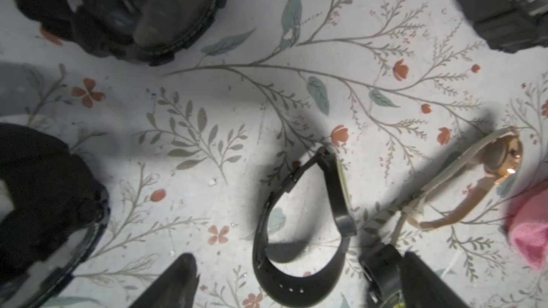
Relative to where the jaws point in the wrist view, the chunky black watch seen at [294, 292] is 5.6 centimetres down.
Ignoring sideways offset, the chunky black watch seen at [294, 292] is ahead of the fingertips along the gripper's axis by 2.4 centimetres.
